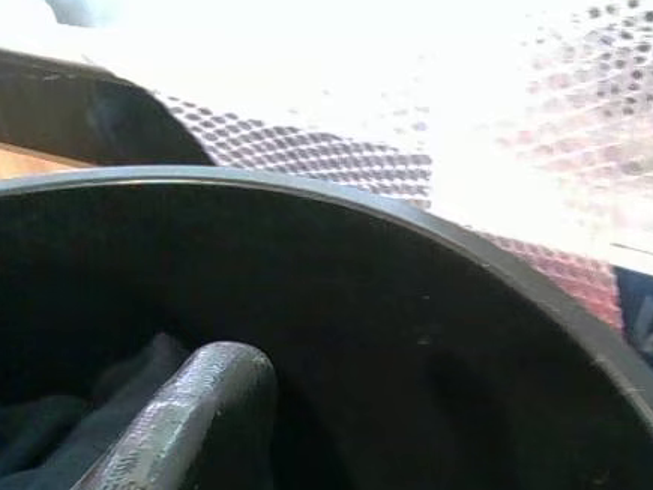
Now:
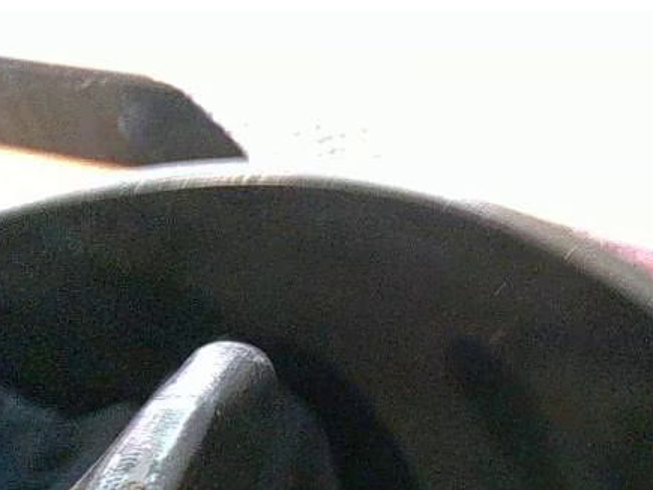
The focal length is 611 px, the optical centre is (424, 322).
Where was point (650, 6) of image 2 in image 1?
[585, 39]
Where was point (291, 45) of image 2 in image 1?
[257, 55]
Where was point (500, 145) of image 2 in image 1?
[449, 159]
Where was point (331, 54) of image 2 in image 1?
[293, 66]
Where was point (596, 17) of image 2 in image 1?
[537, 45]
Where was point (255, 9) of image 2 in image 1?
[225, 19]
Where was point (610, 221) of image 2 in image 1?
[550, 236]
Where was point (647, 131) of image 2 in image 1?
[583, 153]
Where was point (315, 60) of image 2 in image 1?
[279, 70]
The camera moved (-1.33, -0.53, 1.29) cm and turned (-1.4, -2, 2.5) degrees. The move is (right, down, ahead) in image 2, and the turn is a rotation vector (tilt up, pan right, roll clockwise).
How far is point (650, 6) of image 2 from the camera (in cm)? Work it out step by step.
Same point in image 1: (585, 39)
Lens distortion: small
Corrected for the turn = (585, 39) rotated by (1.4, 2, -2.5) degrees = (597, 10)
Shift in x = 597 - 650 = -53 px
Pixels from centre = 597 - 424 = 173 px
Depth = (focal length · move right - pixels from centre · move ahead) / shift = (611 · (-1.33) - 173 · 1.29) / (-53) = (-812.63 - 223.17) / (-53) = -1035.8 / (-53) = 19.5 cm
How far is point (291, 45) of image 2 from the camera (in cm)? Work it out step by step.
Same point in image 1: (257, 55)
Lens distortion: small
Corrected for the turn = (257, 55) rotated by (1.4, 2, -2.5) degrees = (266, 47)
Shift in x = 266 - 291 = -25 px
Pixels from centre = 266 - 424 = -158 px
Depth = (focal length · move right - pixels from centre · move ahead) / shift = (611 · (-1.33) - (-158) · 1.29) / (-25) = (-812.63 - (-203.82)) / (-25) = -608.81 / (-25) = 24.4 cm
